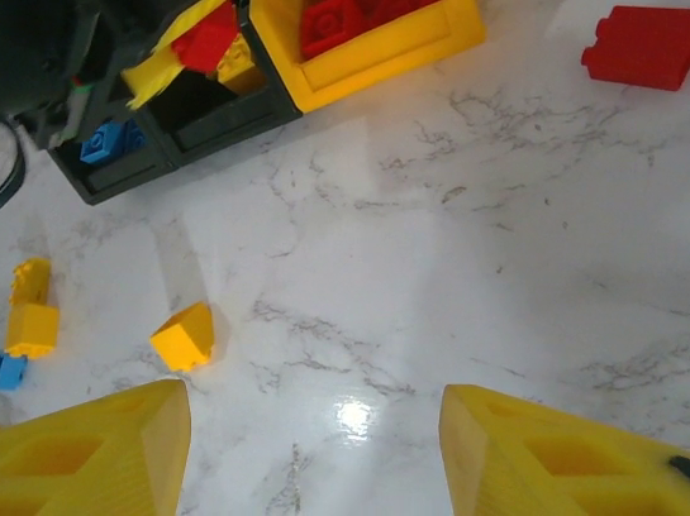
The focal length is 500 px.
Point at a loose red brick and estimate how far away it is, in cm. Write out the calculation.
Location: (645, 47)
Edge pixels: (639, 85), (650, 7)
Apparent size = sqrt((650 - 639)^2 + (85 - 7)^2) = 79 px
True size ≈ 3.5 cm
Depth = focal length * true size / apparent size = 500 * 3.5 / 79 = 22.2 cm
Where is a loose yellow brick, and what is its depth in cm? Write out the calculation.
Location: (184, 338)
Edge pixels: (159, 356), (212, 326)
Apparent size = sqrt((212 - 159)^2 + (356 - 326)^2) = 61 px
True size ≈ 4.0 cm
Depth = focal length * true size / apparent size = 500 * 4.0 / 61 = 32.8 cm
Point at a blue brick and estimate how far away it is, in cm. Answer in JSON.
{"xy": [0, 368], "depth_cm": 46.3}
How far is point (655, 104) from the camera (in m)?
0.226
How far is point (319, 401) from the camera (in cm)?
28.1
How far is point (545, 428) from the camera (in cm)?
7.2
